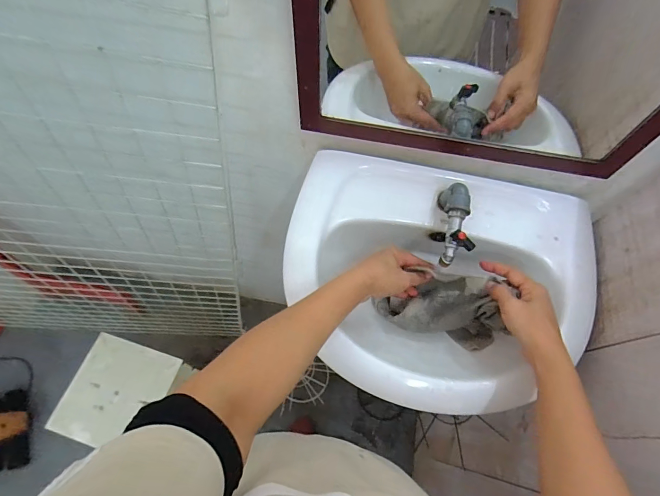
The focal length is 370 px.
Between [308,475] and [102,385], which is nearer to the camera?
[308,475]

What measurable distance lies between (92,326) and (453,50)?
140.9cm

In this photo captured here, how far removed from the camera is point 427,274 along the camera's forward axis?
515 mm

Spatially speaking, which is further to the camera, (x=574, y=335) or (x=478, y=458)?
(x=478, y=458)

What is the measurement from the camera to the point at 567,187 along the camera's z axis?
0.542 meters

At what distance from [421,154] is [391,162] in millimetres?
51

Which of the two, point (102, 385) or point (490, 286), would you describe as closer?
point (490, 286)

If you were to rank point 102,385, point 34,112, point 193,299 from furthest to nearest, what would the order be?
point 193,299 > point 102,385 > point 34,112

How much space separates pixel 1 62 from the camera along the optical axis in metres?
0.369

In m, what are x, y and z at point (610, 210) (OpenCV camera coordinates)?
(0.413, -0.055, 0.538)

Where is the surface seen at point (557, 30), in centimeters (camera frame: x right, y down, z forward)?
(46.3, -44.4, 74.5)

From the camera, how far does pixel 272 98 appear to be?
1.670ft

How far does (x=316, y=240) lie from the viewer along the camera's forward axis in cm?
51.9

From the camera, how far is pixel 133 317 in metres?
1.204

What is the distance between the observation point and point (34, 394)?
1.486 meters

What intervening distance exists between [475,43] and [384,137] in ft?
1.768

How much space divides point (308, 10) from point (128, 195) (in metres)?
0.386

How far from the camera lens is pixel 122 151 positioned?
0.483m

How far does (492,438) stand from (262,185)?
2.249 ft

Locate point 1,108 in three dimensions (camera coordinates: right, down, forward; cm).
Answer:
(-37.4, -15.9, 41.6)

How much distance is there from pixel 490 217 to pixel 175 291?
80.6cm

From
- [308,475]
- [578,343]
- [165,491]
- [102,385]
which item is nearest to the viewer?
[165,491]

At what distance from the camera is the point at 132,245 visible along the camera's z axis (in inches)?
28.17
